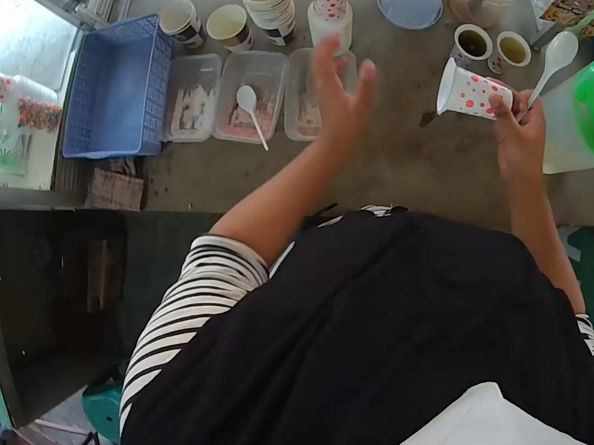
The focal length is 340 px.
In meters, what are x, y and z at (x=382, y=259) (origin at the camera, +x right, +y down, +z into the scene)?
(0.061, 0.026, 0.235)

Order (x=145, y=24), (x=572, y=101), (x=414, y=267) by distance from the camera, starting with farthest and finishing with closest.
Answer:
(x=145, y=24), (x=572, y=101), (x=414, y=267)

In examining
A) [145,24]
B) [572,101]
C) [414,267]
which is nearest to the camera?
[414,267]

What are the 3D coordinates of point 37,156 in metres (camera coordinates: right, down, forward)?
(-0.595, -0.145, 0.596)

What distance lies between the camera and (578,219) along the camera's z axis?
1.757 ft

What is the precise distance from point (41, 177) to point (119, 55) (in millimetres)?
325

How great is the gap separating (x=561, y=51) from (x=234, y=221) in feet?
1.509

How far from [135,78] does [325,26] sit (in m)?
0.428

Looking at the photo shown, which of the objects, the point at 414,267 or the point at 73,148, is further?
the point at 73,148

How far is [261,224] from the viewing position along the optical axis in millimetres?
423

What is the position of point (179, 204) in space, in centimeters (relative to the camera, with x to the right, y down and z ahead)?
(-22.6, -3.4, 62.7)

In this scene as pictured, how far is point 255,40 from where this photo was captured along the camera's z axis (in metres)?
0.593

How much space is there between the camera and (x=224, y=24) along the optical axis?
1.686 ft

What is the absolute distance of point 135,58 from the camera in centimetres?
63.1

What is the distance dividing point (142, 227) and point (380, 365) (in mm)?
1611

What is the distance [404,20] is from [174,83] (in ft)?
1.537

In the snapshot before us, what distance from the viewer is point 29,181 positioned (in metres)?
0.568

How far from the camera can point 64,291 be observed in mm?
1322

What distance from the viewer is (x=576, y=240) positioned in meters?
0.824

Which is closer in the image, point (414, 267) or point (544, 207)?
point (414, 267)

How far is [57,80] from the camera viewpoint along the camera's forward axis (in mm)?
547

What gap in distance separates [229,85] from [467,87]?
41.9 cm
